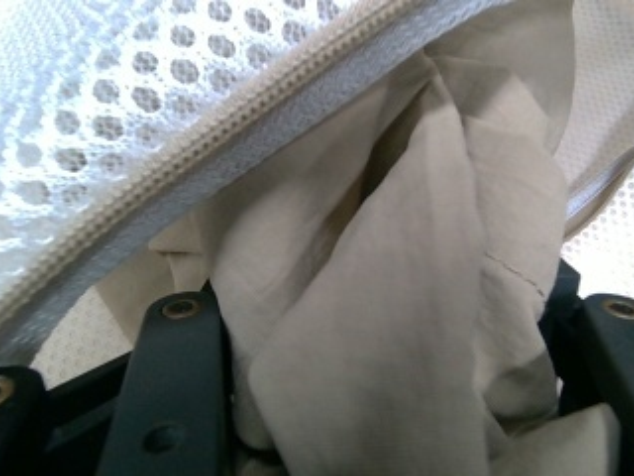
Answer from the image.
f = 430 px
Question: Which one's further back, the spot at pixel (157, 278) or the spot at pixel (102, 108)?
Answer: the spot at pixel (157, 278)

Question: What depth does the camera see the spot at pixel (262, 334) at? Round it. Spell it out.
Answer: seven centimetres

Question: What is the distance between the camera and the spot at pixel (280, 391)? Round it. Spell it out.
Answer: six centimetres

